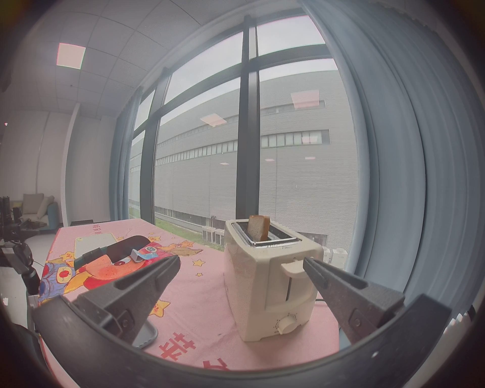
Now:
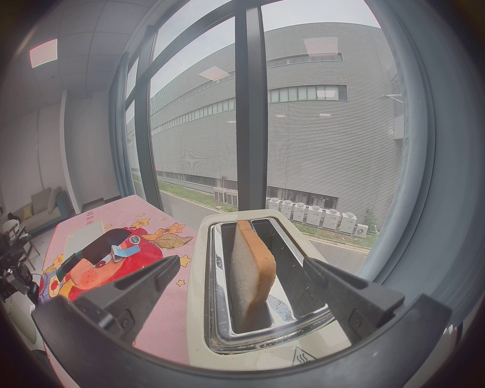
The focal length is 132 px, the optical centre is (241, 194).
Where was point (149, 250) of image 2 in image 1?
[166, 256]
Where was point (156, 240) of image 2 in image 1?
[171, 250]
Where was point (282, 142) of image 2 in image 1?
[270, 184]
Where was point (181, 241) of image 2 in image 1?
[194, 251]
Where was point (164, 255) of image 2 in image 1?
[180, 260]
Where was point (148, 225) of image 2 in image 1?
[160, 240]
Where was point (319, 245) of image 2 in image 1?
hidden
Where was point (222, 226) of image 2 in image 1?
[238, 223]
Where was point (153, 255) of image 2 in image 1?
hidden
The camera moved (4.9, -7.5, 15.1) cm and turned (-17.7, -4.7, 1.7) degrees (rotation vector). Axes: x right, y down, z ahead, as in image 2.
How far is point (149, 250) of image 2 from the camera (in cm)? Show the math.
Match in image 1: (166, 256)
Lens distortion: too large to triangulate
Estimated depth ≈ 32.8 cm
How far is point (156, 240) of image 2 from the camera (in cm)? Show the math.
Match in image 1: (171, 250)
Lens distortion: too large to triangulate
Estimated depth ≈ 37.2 cm
